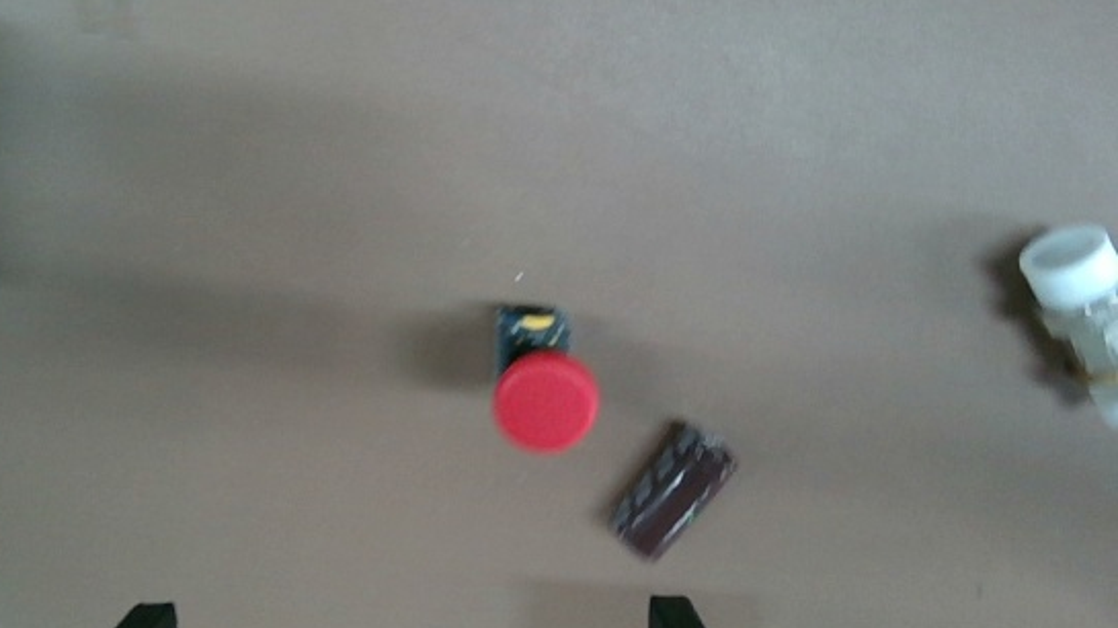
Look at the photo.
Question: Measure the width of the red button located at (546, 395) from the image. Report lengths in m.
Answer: Somewhere near 0.038 m.

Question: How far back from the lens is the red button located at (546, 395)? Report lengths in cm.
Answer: It's 28.7 cm away.

